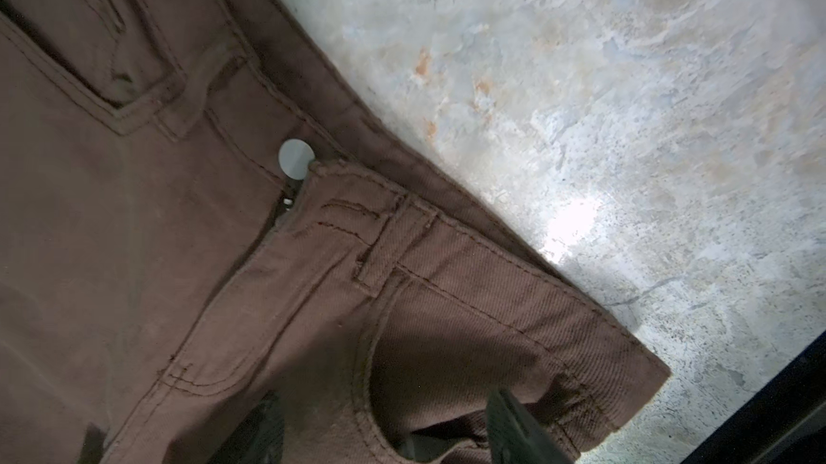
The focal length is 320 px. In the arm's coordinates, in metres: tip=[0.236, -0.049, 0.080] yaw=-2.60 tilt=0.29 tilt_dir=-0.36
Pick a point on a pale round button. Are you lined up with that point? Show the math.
Pale round button: at (294, 155)
Where the gripper would land: (404, 301)
Error right in the picture ≈ -0.053 m
Error up in the picture ≈ 0.066 m
Picture right, in the arm's axes = (cos(yaw), sin(yaw)) = (cos(-2.60), sin(-2.60)) = (-0.857, -0.516)
Picture up, in the arm's axes = (-sin(yaw), cos(yaw)) = (0.516, -0.857)
Move = error right × picture right + error up × picture up = -0.053 × (-0.857, -0.516) + 0.066 × (0.516, -0.857) = (0.079, -0.029) m
New position = tip + move = (0.236, -0.049) + (0.079, -0.029) = (0.315, -0.078) m
Length of the move = √(0.079² + (-0.029)²) = 0.084 m
Lined up (within 0.02 m)? 0.084 ≥ 0.02, so no
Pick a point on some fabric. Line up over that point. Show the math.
Fabric: at (127, 298)
Where the gripper would land: (404, 301)
Error right in the picture ≈ -0.158 m
Error up in the picture ≈ -0.010 m
Picture right, in the arm's axes = (cos(yaw), sin(yaw)) = (cos(-2.60), sin(-2.60)) = (-0.857, -0.516)
Picture up, in the arm's axes = (-sin(yaw), cos(yaw)) = (0.516, -0.857)
Move = error right × picture right + error up × picture up = -0.158 × (-0.857, -0.516) + (-0.010) × (0.516, -0.857) = (0.130, 0.090) m
New position = tip + move = (0.236, -0.049) + (0.130, 0.090) = (0.366, 0.041) m
Length of the move = √(0.130² + 0.090²) = 0.158 m
Already lined up (within 0.02 m)? 0.158 ≥ 0.02, so no
